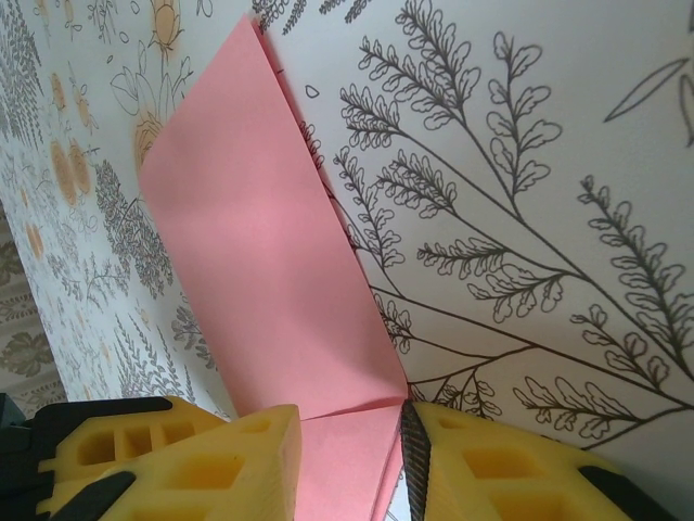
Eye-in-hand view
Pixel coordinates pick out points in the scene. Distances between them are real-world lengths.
**Please give distance of pixel (365,281) from pixel (523,406). Tell me briefly.**
~1.5 inches

**Where along the depth axis is pixel (22,316), counting from the camera? Tell me briefly.**
Looks like 24.1 inches.

**Not the pixel distance, the real one: how far is pixel (446,485) from pixel (110,404)? Tell me briefly.**
About 4.8 inches.

**Identify whichever of pixel (110,404) and pixel (365,281) lies farther from the camera. Answer in a sentence.**
It would be pixel (110,404).

**Quick sanity check: pixel (206,469) more than 4.3 inches out from the camera? True or false?**
False.

**How far is pixel (523,406) from where the picture was taken? Tell me briefly.**
Roughly 2.9 inches.

**I want to know how far pixel (446,485) is from the camera. Tell me briefly.**
Somewhere near 2.5 inches.

